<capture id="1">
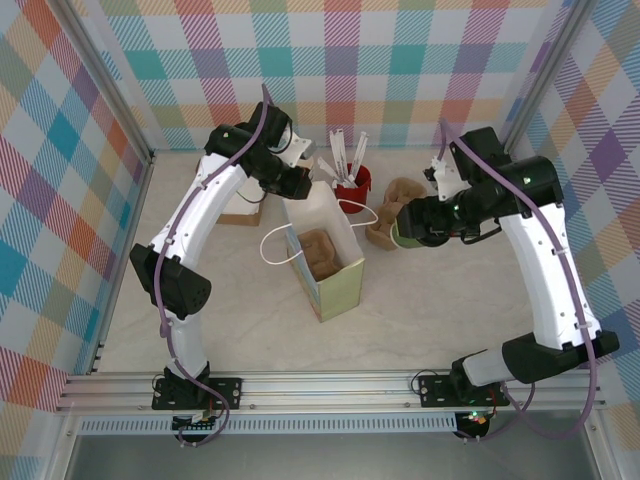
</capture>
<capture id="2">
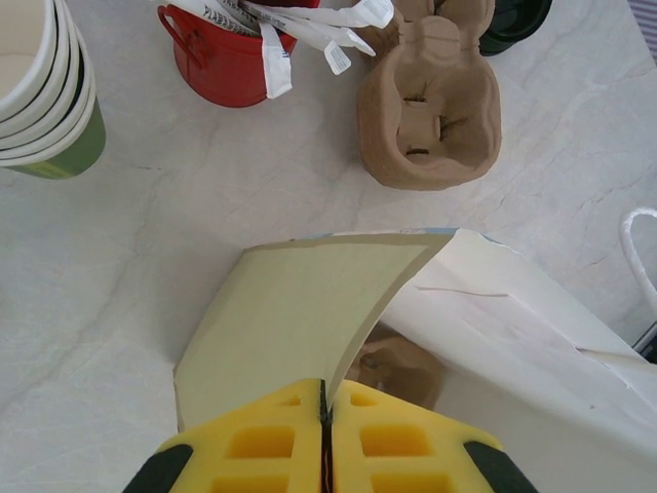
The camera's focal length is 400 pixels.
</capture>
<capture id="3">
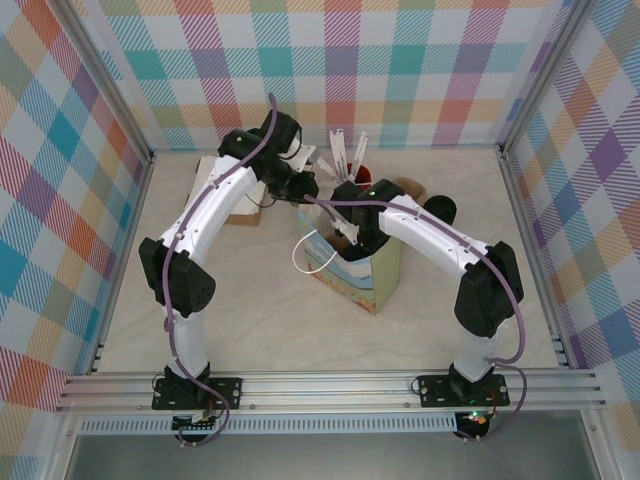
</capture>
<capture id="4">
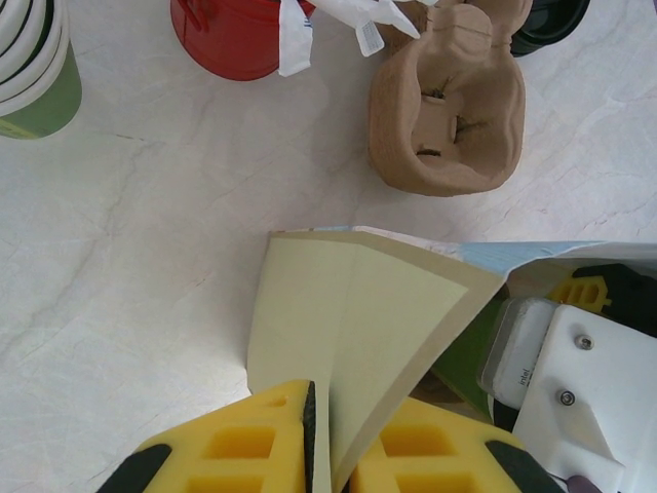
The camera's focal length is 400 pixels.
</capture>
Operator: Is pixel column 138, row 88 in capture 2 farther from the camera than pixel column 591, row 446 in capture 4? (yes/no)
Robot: Yes.
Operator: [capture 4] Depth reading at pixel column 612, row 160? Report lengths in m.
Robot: ~0.454 m.
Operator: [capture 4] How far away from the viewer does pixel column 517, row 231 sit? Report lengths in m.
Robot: ~0.410 m.
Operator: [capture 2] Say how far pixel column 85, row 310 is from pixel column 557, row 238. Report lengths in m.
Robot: ~0.469 m.
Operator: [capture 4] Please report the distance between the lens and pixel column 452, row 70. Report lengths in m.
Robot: ~0.284 m.
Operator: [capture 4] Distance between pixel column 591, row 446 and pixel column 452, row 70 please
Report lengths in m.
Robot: ~0.248 m.
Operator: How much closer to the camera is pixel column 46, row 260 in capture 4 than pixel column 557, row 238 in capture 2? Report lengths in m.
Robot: 0.182 m.
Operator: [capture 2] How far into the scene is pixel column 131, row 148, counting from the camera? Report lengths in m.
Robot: ~0.314 m.
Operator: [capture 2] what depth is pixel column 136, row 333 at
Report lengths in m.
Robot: ~0.311 m.
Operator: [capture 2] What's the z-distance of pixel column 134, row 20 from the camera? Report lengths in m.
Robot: ~0.317 m.
